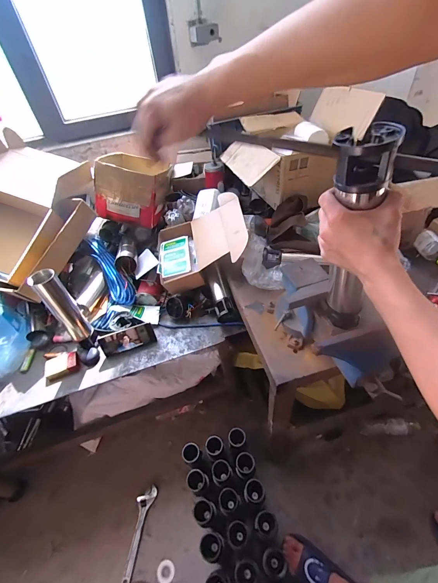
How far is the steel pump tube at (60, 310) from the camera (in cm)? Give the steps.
Edges: (35, 271), (89, 337)
Actual size ≈ 24.3 cm
Apparent size = √((89 - 35)² + (337 - 271)²) = 85 px
Focal length ≈ 270 px
Distance = focal length · actual size / apparent size = 270 · 24.3 / 85 = 77.2 cm
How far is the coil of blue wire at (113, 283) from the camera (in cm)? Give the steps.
Edges: (99, 237), (106, 331)
Actual size ≈ 33.3 cm
Apparent size = √((106 - 99)² + (331 - 237)²) = 94 px
Distance = focal length · actual size / apparent size = 270 · 33.3 / 94 = 95.6 cm
